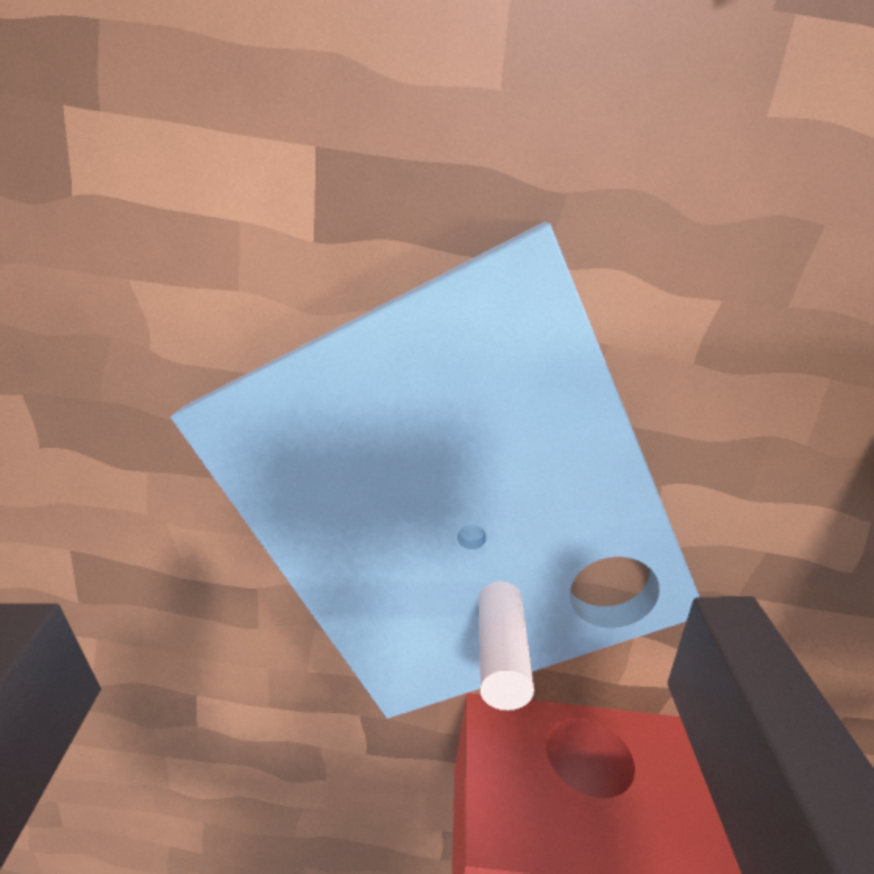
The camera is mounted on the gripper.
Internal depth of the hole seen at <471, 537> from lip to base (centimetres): 0.5
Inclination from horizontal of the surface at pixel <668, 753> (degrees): 90
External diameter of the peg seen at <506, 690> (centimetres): 1.3
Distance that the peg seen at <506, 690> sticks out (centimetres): 3.3
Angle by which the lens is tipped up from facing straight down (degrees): 24
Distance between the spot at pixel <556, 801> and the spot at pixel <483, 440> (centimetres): 10.7
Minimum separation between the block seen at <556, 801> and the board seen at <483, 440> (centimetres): 0.9
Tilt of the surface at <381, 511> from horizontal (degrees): 0
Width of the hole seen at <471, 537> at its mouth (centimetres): 0.8
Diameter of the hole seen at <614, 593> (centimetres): 2.5
